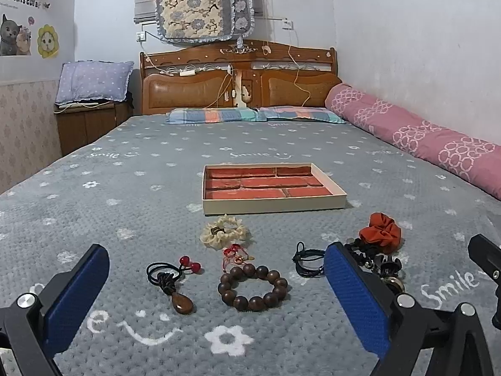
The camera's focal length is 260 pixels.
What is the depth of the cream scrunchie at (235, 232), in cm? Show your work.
True size ≈ 8.3 cm
Edge pixels: (199, 238), (244, 226)
Apparent size = √((244 - 199)² + (238 - 226)²) = 47 px
Depth = focal length × true size / apparent size = 260 × 8.3 / 47 = 45.9 cm
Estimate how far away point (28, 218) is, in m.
0.494
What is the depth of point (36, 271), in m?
0.332
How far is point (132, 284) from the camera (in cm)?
34.4
